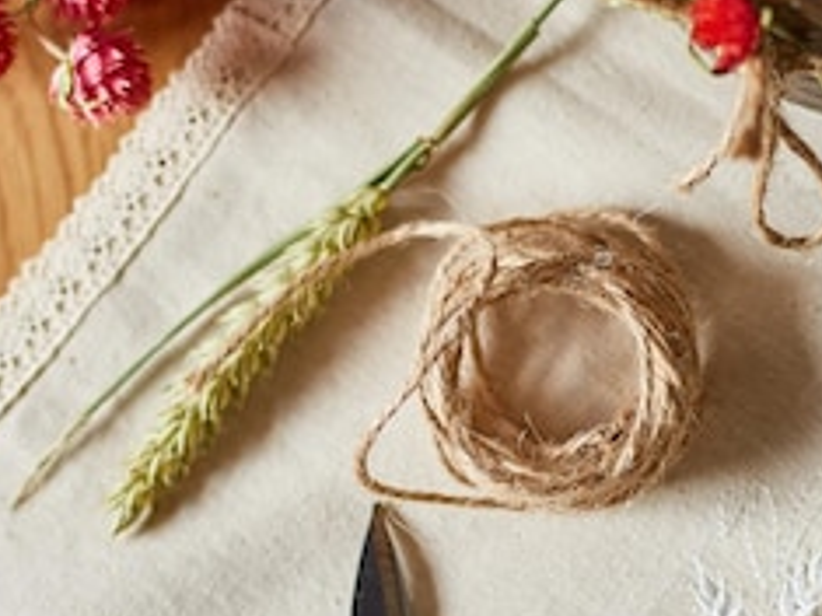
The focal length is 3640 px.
Please compute the straight-line distance between the green flower stem located at (288, 274) and the spot at pixel (169, 327).
1: 2 inches
2: 1 inch
Answer:
1
How far is the jute string on table located at (484, 400) from me, looking through this camera?
1: 98 inches
2: 61 inches
3: 38 inches
Answer:
3
Let me know the depth of the green flower stem located at (288, 274).
1: 61 inches
2: 39 inches
Answer:
2
What's the camera's distance to the spot at pixel (690, 351)?
1: 38 inches
2: 53 inches
Answer:
1
Could you estimate how far the spot at pixel (169, 327) is from the camera?
1: 40 inches
2: 19 inches
Answer:
1
